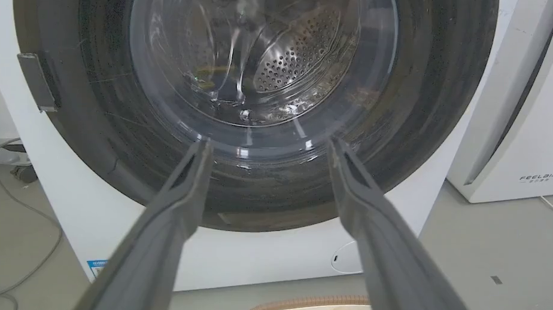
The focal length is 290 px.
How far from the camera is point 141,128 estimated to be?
1.154 feet

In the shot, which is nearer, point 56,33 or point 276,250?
point 56,33

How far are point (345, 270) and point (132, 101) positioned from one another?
500 millimetres

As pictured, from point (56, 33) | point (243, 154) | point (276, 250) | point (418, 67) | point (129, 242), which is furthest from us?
point (276, 250)

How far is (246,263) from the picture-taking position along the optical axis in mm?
549

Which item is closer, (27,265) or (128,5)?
(128,5)

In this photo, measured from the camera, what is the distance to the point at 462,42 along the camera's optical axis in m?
0.308

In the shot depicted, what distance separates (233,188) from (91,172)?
19.0 centimetres

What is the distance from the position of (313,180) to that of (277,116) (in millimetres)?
105

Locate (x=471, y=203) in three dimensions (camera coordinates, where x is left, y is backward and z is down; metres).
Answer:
(-0.552, -0.835, 0.140)

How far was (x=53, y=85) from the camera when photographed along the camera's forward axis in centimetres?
28.6

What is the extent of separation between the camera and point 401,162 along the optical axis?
0.394m

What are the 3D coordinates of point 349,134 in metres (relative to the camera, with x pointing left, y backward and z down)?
(-0.101, -0.410, -0.029)

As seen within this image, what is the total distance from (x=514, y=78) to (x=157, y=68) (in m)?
0.746

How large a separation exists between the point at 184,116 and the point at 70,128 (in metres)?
0.127

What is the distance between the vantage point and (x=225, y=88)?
39.0 centimetres

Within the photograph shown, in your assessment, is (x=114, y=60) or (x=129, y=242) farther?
(x=114, y=60)

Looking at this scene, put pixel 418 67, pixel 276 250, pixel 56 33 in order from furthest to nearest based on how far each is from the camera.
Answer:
pixel 276 250 > pixel 418 67 > pixel 56 33

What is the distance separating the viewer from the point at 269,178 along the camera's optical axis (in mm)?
409

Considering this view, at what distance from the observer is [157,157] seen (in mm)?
370

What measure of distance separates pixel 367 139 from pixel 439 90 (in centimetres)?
10.6

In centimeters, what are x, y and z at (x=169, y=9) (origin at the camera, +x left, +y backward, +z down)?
(12.0, -31.1, -16.1)

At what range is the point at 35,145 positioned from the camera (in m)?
0.358
